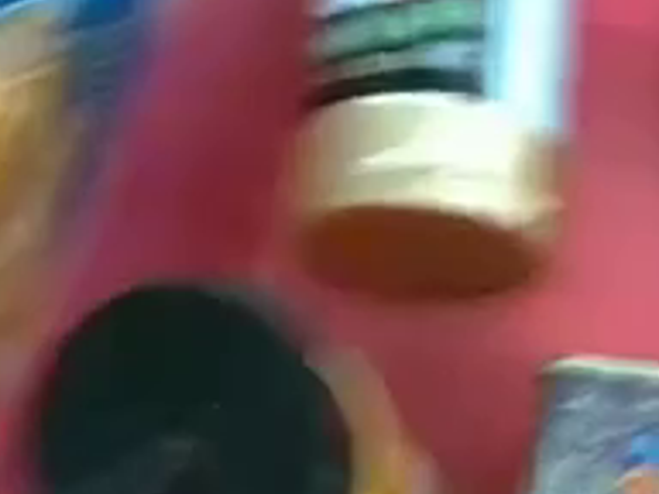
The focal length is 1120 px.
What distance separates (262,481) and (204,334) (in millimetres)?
22

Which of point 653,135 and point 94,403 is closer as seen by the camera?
point 94,403

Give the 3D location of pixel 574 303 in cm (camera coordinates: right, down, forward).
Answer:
(5.9, 1.4, 26.3)

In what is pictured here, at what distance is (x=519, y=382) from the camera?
0.847 feet

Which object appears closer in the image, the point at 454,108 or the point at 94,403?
the point at 94,403

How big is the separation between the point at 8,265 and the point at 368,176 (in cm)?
7.5

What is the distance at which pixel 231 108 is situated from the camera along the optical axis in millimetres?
255

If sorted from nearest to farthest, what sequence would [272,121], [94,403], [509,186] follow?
[94,403] → [509,186] → [272,121]

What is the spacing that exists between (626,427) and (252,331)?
8.4 cm

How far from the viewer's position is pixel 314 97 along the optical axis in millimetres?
240

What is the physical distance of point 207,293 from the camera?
6.22 inches

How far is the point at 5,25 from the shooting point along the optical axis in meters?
0.24

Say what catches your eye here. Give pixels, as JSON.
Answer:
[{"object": "capped bottle", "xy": [238, 461]}]

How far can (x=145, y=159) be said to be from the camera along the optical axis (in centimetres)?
23.4

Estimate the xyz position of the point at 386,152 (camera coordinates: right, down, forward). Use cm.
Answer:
(1.2, -1.8, 22.4)

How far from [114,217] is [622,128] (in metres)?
0.13

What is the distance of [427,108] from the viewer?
0.743 ft

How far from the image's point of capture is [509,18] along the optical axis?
0.772 feet
